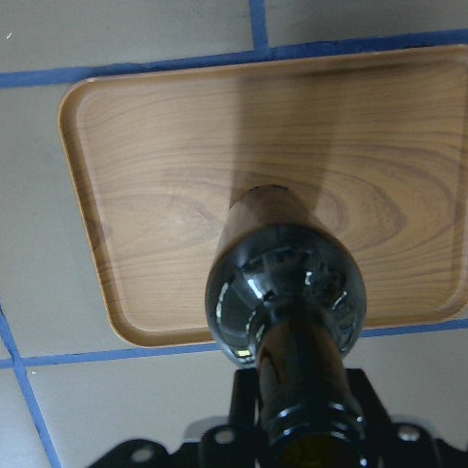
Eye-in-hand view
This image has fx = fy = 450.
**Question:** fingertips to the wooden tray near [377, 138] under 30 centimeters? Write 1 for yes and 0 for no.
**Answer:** 1

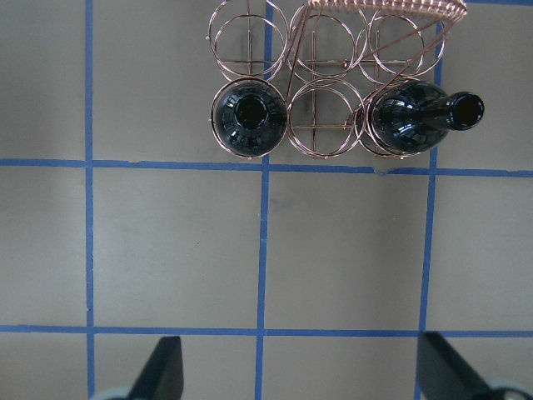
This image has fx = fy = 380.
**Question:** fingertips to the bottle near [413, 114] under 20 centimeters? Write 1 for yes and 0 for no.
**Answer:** 0

